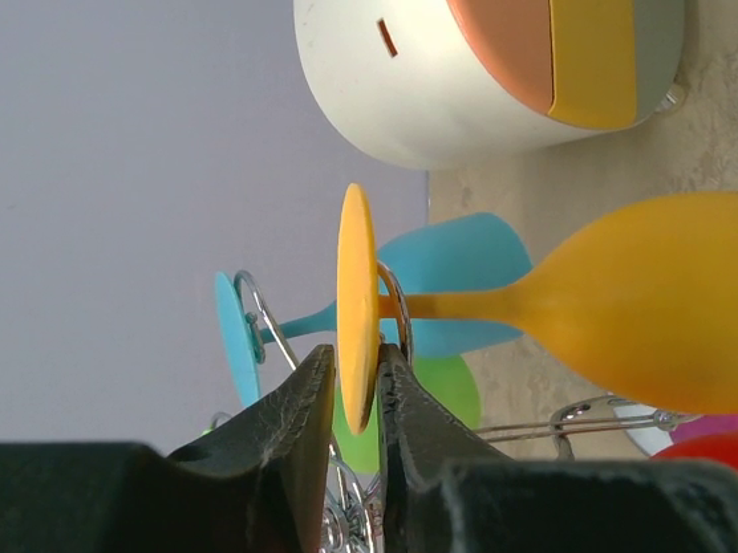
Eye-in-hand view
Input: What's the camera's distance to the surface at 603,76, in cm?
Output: Approx. 30.4 cm
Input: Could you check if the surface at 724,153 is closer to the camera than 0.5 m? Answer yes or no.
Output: Yes
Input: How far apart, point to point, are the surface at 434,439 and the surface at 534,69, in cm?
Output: Approx. 25.3 cm
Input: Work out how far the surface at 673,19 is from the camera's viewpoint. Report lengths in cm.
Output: Approx. 35.2 cm
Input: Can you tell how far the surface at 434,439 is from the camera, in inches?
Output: Approx. 3.2 in
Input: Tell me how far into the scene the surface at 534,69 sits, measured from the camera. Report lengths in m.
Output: Approx. 0.276 m
